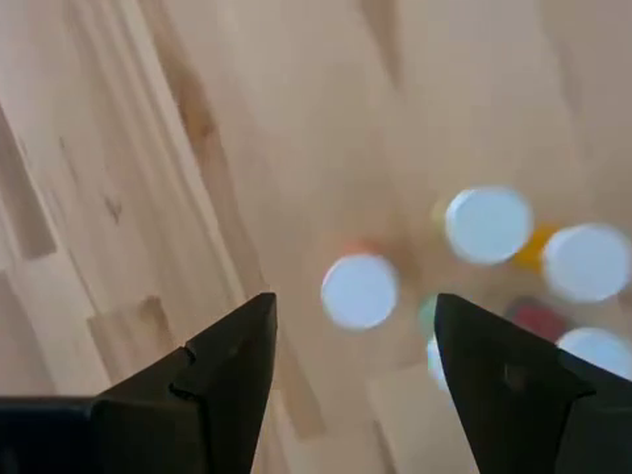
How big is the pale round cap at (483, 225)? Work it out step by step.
Actual size ≈ 3.0 cm
Opposite edges: (445, 225), (532, 225)
Size in the image = 532 - 445 = 87 px
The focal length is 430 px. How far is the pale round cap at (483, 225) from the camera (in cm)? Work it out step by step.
Depth = focal length × actual size / size in the image = 430 × 3.0 / 87 = 14.8 cm
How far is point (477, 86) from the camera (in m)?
0.21
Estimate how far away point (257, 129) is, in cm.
21.8
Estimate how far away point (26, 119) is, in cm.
22.5
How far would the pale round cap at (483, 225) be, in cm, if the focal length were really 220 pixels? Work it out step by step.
Depth = focal length × actual size / size in the image = 220 × 3.0 / 87 = 7.6 cm
